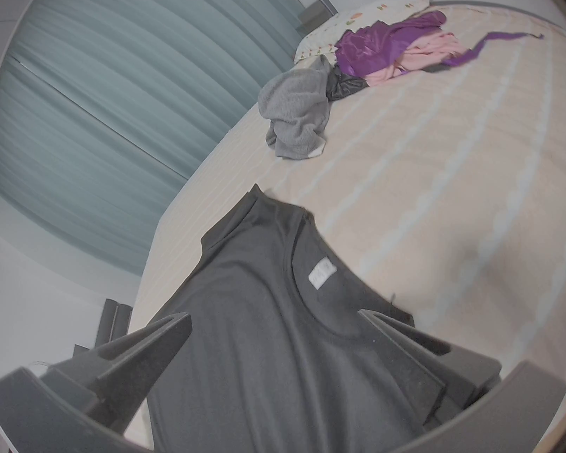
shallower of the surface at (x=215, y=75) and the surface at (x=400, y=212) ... surface at (x=400, y=212)
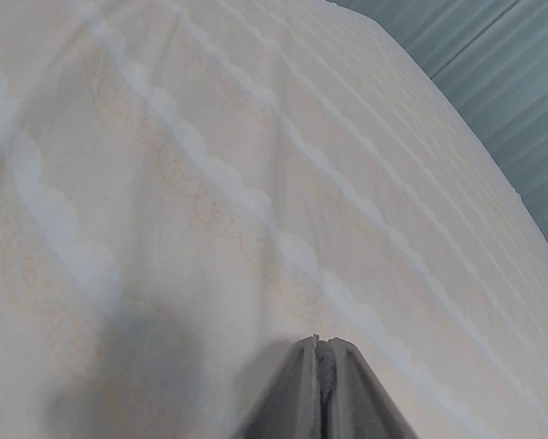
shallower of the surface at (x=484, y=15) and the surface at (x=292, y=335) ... surface at (x=292, y=335)
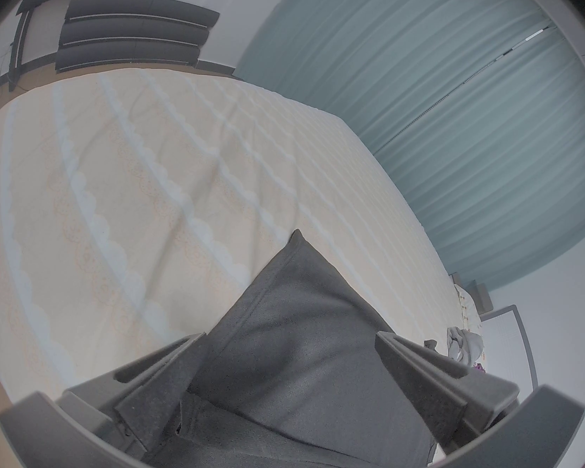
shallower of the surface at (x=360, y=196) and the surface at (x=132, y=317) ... surface at (x=132, y=317)
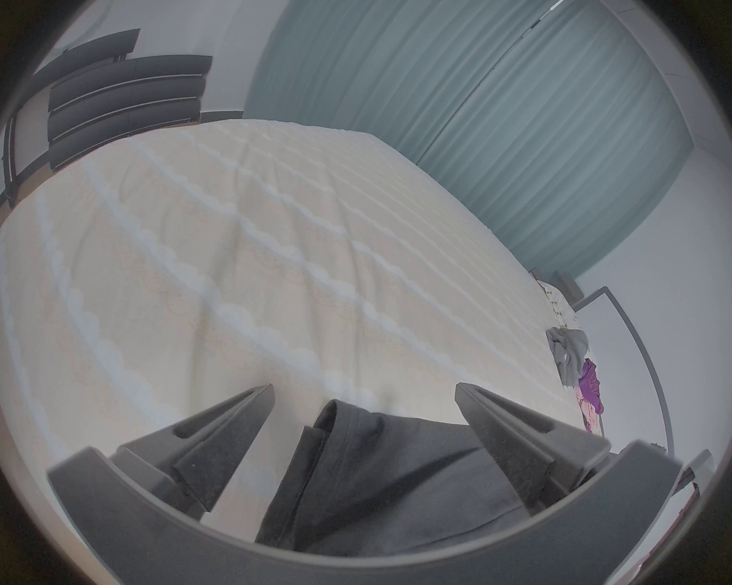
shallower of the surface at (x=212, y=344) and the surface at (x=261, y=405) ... surface at (x=261, y=405)
